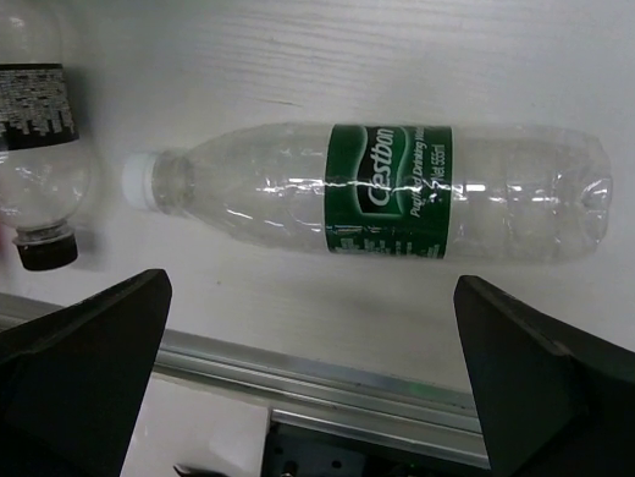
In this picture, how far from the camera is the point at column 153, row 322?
5.5 inches
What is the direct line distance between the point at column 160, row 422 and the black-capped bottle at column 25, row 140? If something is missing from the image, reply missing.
8.2 inches
